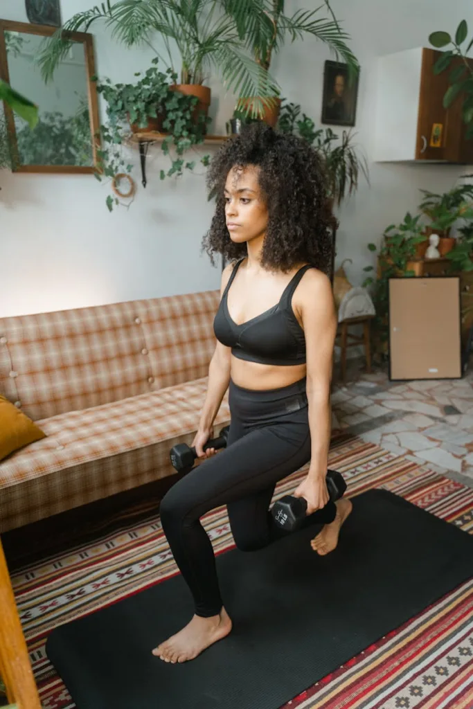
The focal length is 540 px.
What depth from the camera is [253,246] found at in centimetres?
168

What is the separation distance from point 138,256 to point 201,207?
548mm

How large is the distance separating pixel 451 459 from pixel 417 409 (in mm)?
754

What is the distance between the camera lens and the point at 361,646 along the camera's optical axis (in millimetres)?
1698

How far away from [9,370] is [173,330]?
91 cm

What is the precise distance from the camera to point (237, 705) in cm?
150

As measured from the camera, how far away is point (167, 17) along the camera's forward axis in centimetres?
276

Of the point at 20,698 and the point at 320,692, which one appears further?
the point at 320,692

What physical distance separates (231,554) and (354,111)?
3453 millimetres

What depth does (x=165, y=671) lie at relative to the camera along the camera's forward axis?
1.61 metres

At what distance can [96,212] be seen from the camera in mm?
3057

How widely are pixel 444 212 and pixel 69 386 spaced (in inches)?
134

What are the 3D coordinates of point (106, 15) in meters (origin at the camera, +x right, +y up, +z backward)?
(-0.67, 1.75, -2.77)

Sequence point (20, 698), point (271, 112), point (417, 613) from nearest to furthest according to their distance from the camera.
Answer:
point (20, 698) → point (417, 613) → point (271, 112)

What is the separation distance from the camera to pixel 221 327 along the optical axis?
1.68m

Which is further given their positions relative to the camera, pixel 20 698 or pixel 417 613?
pixel 417 613

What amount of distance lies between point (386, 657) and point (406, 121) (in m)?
3.81

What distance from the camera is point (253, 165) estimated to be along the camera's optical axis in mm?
1583

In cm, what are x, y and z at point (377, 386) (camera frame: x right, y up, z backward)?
(111, -25, -421)

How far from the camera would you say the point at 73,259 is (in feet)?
9.95

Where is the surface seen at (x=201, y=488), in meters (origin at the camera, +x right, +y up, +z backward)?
(-0.10, -0.38, -1.51)

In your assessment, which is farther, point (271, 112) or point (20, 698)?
point (271, 112)

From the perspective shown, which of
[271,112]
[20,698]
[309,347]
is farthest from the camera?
[271,112]
